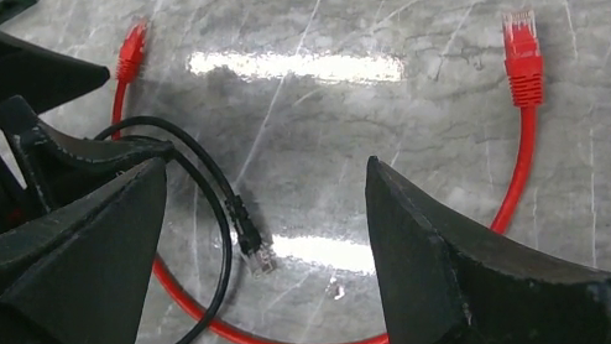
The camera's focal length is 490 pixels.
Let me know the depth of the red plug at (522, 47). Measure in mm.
That's 210 millimetres.

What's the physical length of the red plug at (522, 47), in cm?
Estimated 4.4 centimetres.

